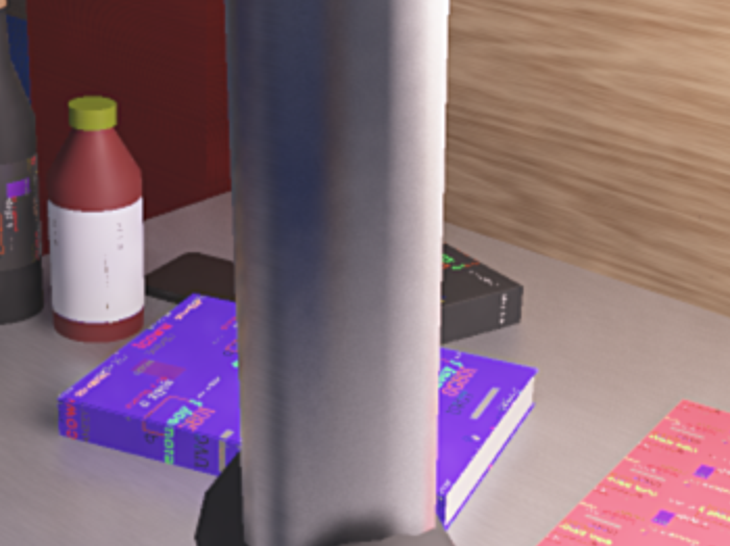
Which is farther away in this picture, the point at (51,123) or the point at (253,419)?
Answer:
The point at (51,123)
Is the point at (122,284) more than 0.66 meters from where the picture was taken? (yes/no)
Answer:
Yes
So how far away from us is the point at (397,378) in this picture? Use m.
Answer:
0.513 meters
